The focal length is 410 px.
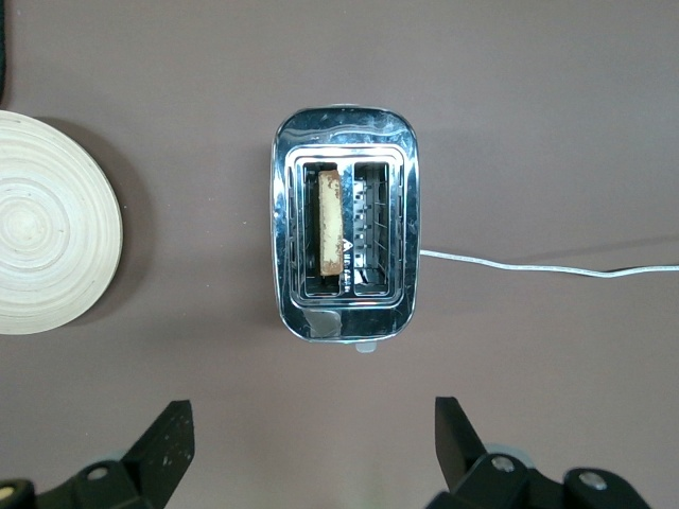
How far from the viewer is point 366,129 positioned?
413 mm

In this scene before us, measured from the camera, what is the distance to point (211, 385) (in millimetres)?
633

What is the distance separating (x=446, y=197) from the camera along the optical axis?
23.82 inches

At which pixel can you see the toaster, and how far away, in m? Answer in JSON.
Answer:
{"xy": [346, 321], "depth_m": 0.441}

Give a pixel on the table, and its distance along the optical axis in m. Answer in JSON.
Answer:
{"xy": [314, 419], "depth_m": 0.648}

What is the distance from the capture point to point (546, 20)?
1.887ft

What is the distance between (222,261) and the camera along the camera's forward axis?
1.988 ft

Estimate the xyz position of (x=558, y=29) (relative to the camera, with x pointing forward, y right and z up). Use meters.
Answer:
(0.577, 0.307, 0.323)

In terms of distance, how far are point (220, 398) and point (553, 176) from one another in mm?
609

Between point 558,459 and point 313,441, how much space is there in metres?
0.409

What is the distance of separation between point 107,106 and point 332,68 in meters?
0.319

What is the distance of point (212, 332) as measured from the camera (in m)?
0.621

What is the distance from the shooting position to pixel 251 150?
584 millimetres

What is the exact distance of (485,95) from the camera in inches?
23.11

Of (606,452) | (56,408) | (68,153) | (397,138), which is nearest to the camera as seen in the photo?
(397,138)

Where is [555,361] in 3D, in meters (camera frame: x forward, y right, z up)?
(0.650, 0.340, -0.167)

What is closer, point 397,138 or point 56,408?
point 397,138

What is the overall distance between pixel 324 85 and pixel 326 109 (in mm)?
190

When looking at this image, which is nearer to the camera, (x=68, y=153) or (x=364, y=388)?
(x=68, y=153)
